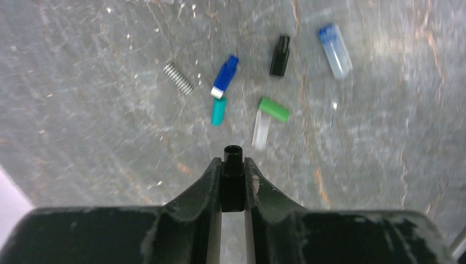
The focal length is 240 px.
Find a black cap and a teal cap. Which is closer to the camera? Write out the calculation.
Black cap: at (282, 49), depth ~ 19.3 cm
Teal cap: at (218, 102), depth ~ 23.5 cm
Compare the depths: 19.3 < 23.5
Answer: black cap
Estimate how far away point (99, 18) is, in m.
0.23
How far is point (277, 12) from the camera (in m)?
0.19
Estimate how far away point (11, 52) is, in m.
0.27
